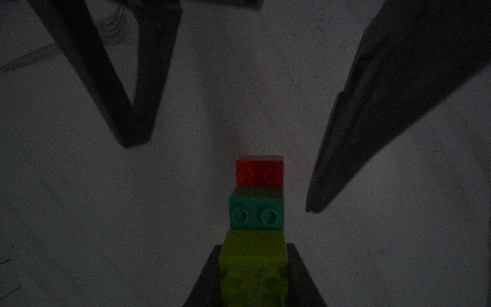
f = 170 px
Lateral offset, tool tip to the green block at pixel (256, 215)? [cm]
0.1 right
